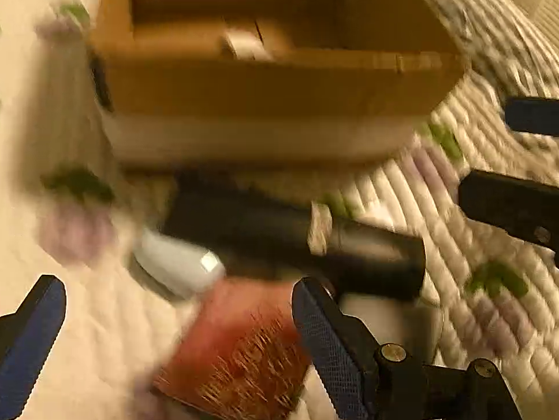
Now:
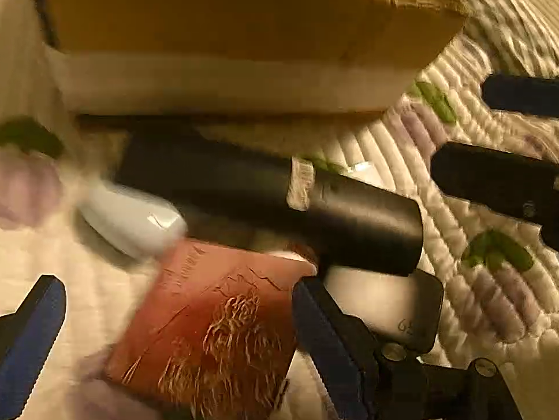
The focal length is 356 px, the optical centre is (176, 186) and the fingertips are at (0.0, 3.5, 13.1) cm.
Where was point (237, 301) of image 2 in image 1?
[265, 324]
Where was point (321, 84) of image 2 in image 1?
[338, 136]
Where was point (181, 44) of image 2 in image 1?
[218, 112]
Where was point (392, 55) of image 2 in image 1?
[401, 107]
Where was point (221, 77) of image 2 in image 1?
[251, 136]
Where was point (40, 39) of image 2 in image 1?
[91, 97]
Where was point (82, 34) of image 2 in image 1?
[132, 102]
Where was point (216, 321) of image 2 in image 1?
[248, 341]
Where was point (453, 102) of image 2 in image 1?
[461, 139]
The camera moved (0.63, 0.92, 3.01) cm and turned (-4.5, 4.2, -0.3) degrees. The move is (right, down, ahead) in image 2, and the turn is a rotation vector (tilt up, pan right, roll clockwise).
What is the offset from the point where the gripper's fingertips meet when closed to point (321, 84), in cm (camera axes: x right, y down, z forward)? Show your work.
In image 1: (338, 136)
Lens distortion: too large to triangulate
Estimated depth ≈ 17.6 cm
Right of the camera ≈ 7.9 cm
Down from the camera ≈ -5.5 cm
Offset = (right, down, depth) - fingertips = (7.9, -5.5, 17.6) - (0.0, 3.5, 13.1) = (7.9, -9.0, 4.5) cm
Is that point where the fingertips would close? no
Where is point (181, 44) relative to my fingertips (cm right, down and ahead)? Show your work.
In image 1: (218, 112)
Lens distortion: too large to triangulate
Estimated depth ≈ 14.5 cm
Right of the camera ≈ 0.2 cm
Down from the camera ≈ -6.1 cm
Offset = (right, down, depth) - fingertips = (0.2, -6.1, 14.5) - (0.0, 3.5, 13.1) = (0.2, -9.6, 1.4) cm
Is that point where the fingertips would close? no
